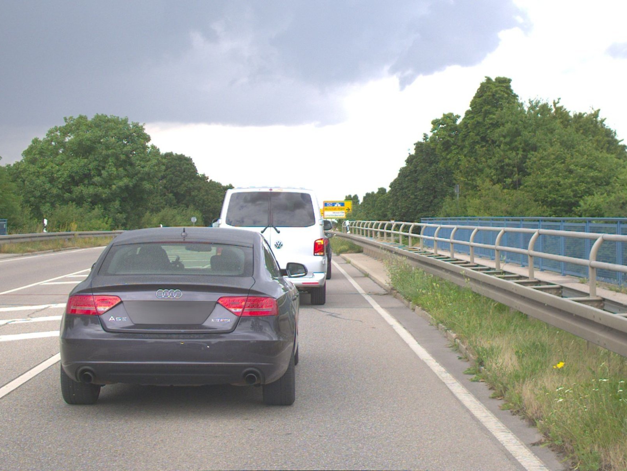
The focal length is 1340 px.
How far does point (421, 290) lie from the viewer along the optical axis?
21.5 meters

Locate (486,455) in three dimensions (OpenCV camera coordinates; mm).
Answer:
(1105, 1395, 8611)

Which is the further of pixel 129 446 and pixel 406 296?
pixel 406 296

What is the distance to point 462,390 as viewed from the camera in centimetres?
1171

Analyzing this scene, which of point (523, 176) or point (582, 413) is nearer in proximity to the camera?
point (582, 413)

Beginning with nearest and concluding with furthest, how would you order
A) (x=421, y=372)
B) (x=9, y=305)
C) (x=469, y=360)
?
(x=421, y=372) → (x=469, y=360) → (x=9, y=305)

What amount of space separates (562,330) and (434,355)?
4.75 ft

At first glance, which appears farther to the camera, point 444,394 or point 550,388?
point 444,394

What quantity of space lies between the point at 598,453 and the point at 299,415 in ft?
10.4

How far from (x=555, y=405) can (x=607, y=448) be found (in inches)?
69.8

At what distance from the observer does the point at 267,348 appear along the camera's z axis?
31.5 feet

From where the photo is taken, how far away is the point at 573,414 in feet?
27.3

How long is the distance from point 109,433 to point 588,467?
134 inches

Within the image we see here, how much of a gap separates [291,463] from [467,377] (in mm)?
4724

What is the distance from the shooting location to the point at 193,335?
31.6ft

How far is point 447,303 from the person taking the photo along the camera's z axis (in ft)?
61.5

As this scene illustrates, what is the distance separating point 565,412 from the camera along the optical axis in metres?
9.21

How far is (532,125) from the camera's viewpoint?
56795 millimetres

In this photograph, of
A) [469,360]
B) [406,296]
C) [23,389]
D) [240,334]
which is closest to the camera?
[240,334]

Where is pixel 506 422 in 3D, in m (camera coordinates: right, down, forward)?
(1.42, 1.37, 9.92)

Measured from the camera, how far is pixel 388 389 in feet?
38.8

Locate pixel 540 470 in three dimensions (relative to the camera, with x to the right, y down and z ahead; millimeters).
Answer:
(1379, 1412, 8173)

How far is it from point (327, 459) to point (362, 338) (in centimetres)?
804
